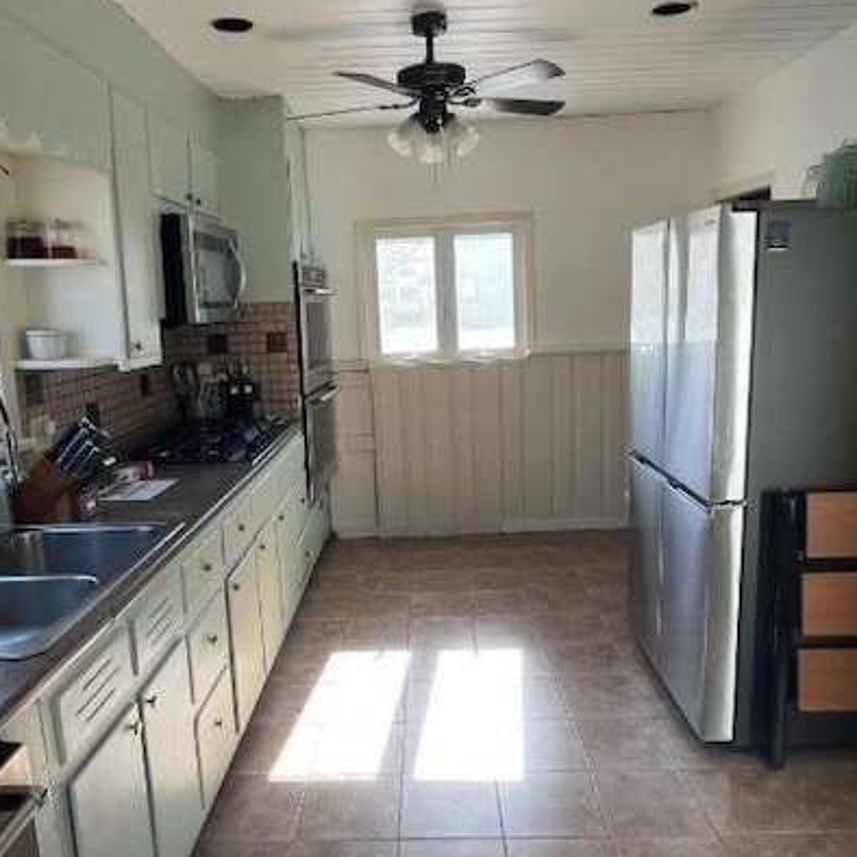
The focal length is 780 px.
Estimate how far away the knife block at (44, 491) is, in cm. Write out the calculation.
Edges: (44, 455), (44, 524)
Actual size ~ 19.2 cm
Apparent size = 524 - 455 = 69 px
Distance = focal length * actual size / apparent size = 780 * 19.2 / 69 = 217.0 cm
